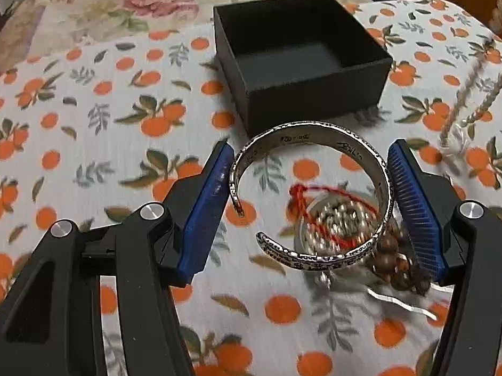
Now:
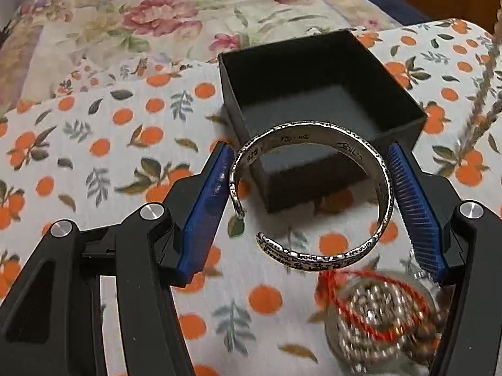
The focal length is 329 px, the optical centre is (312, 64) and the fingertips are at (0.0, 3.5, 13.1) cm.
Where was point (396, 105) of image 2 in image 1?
[367, 53]
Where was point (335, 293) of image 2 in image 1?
[304, 207]
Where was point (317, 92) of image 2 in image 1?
[300, 47]
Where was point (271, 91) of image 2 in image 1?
[260, 44]
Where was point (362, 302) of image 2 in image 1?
[329, 219]
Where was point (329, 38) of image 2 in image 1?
out of view
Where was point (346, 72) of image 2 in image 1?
[326, 31]
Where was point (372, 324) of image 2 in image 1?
[336, 234]
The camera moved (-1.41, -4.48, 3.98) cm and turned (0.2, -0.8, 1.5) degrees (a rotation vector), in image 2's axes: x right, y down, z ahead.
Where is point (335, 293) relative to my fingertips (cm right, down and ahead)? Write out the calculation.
Same point in image 1: (304, 207)
Lens distortion: too large to triangulate
Depth: about 17.0 cm
Right of the camera: about 1.4 cm
Down from the camera: about 14.4 cm
Offset = (right, down, depth) - fingertips = (1.4, 14.4, 17.0) - (0.0, 3.5, 13.1) = (1.4, 10.9, 3.9) cm
Would closing now pinch that exact spot? no
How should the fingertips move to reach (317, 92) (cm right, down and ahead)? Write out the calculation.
Same point in image 1: (300, 47)
Lens distortion: small
Corrected for the turn = (300, 47) rotated by (-0.2, 0.8, -1.5) degrees = (304, 48)
Parallax in y = 48 - 92 = -44 px
Pixels from centre = 48 - 64 = -16 px
Depth = (focal length * move down - pixels from centre * move ahead) / parallax = (329 * (-4.48) - (-16) * 3.98) / (-44) = (-1473.92 - (-63.68)) / (-44) = -1410.24 / (-44) = 32.1 cm
Right of the camera = (x - centre x) * depth / focal length = (317 - 312) * 32.1 / 329 = 0.5 cm
Down from the camera = (y - centre y) * depth / focal length = (92 - 64) * 32.1 / 329 = 2.7 cm
Offset = (right, down, depth) - fingertips = (0.5, 2.7, 32.1) - (0.0, 3.5, 13.1) = (0.5, -0.8, 19.0) cm
Would closing now pinch that exact spot? no
